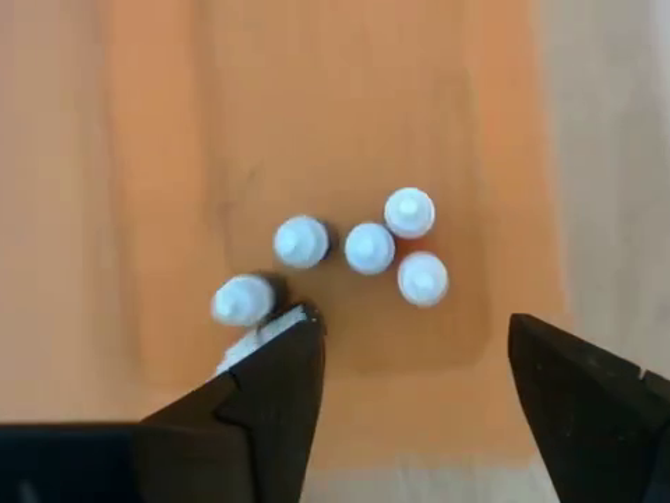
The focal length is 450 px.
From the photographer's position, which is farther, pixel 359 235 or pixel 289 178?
pixel 289 178

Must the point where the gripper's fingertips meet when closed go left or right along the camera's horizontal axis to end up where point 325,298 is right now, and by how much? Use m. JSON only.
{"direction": "left", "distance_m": 0.024}

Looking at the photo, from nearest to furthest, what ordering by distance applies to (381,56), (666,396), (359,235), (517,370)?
(666,396) → (517,370) → (359,235) → (381,56)

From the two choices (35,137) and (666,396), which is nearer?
(666,396)

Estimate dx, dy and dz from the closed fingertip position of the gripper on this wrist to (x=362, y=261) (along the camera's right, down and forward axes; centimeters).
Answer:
(-1.0, -1.5, 6.1)

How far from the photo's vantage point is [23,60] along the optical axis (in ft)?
0.716

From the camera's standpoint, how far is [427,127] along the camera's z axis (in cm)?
18.7

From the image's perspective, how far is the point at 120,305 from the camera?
209mm

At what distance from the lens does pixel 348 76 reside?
193mm

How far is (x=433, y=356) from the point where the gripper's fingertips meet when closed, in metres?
0.084

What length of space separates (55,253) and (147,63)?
0.310 ft

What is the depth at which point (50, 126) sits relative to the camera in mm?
215

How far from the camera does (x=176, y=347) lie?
8.04 inches

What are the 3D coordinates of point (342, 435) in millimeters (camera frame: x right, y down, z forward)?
(4, 78, 192)

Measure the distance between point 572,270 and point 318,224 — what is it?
104 mm

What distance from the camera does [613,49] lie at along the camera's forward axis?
0.570ft

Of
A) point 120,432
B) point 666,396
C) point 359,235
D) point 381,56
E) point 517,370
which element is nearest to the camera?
point 120,432

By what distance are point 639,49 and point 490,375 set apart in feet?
0.478

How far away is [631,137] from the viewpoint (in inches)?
6.78

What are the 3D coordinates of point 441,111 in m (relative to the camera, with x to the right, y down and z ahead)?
(0.045, -0.059, 0.186)

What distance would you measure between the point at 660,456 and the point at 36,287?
0.239 m

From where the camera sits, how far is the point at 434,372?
0.185m

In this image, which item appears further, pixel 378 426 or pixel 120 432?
pixel 378 426

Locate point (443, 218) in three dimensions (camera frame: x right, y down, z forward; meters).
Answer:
(0.045, -0.014, 0.185)

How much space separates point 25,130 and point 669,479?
0.259 meters

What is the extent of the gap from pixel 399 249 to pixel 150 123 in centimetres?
12.3

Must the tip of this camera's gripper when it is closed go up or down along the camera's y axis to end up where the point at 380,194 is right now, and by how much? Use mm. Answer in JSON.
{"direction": "up", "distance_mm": 43}
